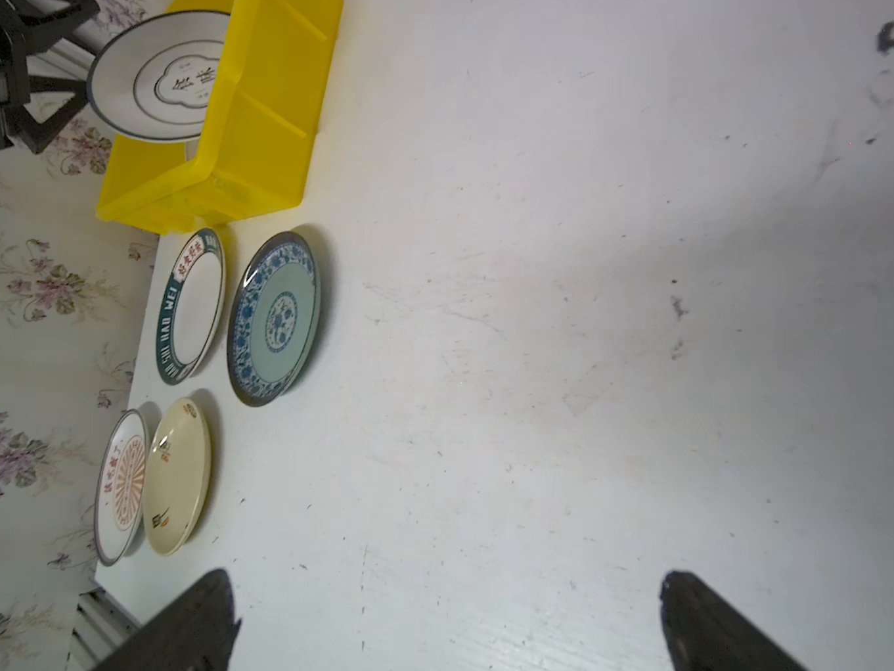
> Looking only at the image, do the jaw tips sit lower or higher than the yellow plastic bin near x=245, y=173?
The jaw tips are lower in the image.
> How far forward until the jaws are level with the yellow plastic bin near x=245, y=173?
Approximately 13.7 inches.
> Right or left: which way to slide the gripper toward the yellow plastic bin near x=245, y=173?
Left, that's it.
